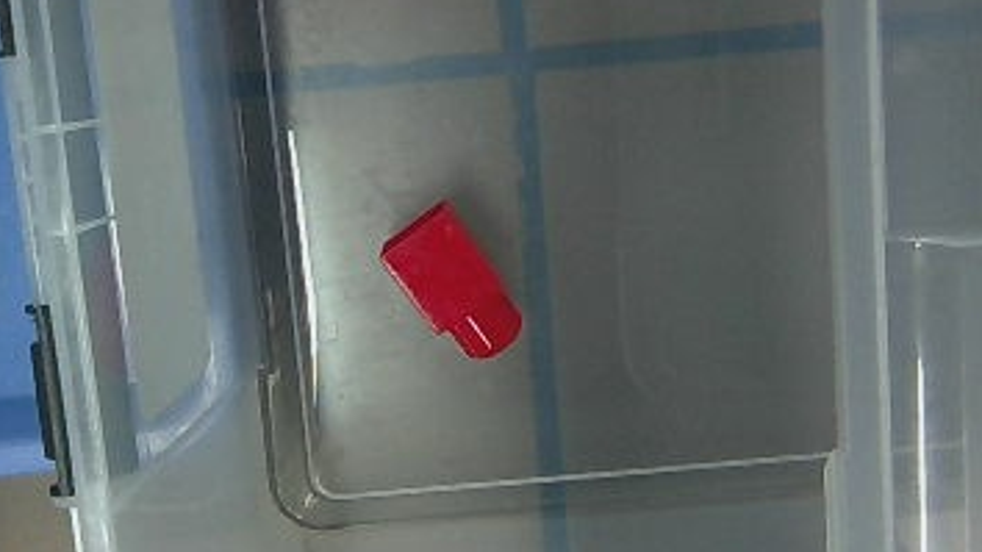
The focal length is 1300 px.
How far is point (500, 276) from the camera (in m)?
0.50
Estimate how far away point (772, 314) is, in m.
0.51
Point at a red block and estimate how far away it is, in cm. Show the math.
Pixel: (434, 256)
Opposite edges: (409, 224), (504, 351)
Apparent size = sqrt((504 - 409)**2 + (351 - 224)**2) = 159 px
Actual size ~ 5.9 cm
Depth = focal length * actual size / apparent size = 1300 * 5.9 / 159 = 48.2 cm
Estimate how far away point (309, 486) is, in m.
0.52
